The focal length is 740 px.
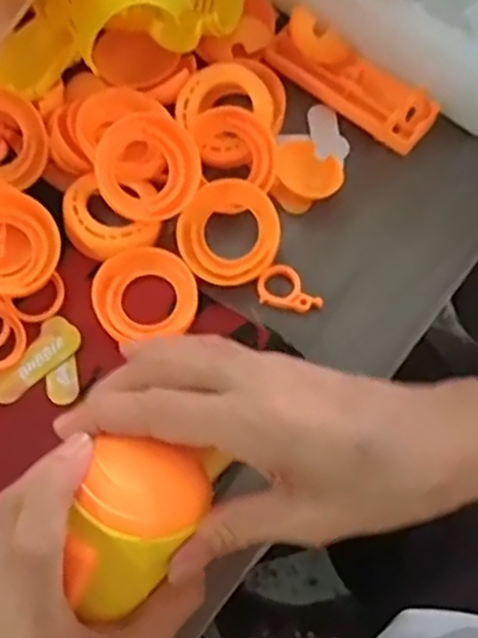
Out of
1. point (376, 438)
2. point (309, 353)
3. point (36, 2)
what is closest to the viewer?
point (376, 438)

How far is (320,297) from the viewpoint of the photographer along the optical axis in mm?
428

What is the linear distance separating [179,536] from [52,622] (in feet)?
0.17

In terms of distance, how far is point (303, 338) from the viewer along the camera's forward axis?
417 mm

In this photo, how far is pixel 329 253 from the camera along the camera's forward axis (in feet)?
1.45

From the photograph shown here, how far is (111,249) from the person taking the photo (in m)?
0.42

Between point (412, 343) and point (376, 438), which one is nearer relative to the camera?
point (376, 438)

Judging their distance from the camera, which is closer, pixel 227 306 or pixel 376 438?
pixel 376 438

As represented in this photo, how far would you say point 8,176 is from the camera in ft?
1.45

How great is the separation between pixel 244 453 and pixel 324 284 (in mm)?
200

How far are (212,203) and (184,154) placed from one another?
3.1cm

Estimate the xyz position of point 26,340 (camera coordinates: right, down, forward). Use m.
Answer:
(-0.121, 0.012, 0.414)

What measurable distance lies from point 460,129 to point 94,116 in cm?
22.0

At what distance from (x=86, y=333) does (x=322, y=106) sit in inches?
8.04

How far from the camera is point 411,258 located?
1.447ft

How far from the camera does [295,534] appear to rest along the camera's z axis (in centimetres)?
25.8

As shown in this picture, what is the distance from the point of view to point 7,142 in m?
0.46

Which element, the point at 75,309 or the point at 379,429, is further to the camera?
the point at 75,309

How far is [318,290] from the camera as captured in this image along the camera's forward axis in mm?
433

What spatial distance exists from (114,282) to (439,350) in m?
0.35

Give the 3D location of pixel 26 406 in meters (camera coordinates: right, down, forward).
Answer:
(-0.118, 0.049, 0.402)

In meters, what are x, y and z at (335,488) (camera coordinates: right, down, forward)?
(0.033, 0.058, 0.250)

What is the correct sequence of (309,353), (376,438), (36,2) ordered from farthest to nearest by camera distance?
(36,2), (309,353), (376,438)
